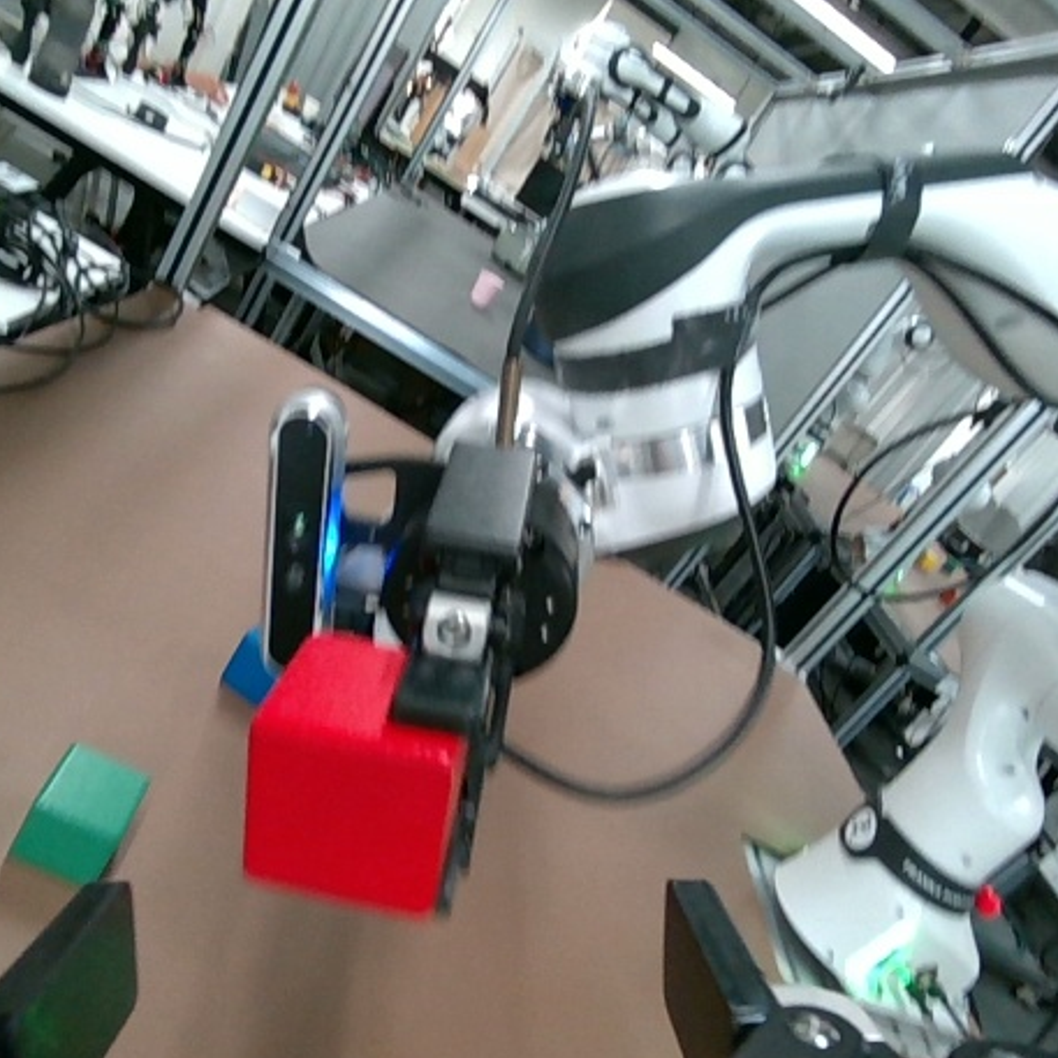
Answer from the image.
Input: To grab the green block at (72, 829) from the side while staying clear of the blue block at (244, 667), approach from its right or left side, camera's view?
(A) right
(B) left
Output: B
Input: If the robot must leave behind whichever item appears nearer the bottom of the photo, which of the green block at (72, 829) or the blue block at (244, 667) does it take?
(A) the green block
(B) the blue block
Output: B
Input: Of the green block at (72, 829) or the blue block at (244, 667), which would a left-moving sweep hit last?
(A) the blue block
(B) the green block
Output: B
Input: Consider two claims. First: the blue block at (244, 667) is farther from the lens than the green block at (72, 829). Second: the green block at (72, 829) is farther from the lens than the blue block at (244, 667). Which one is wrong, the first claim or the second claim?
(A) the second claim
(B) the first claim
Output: A
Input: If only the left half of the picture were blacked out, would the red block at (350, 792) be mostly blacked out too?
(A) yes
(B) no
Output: A
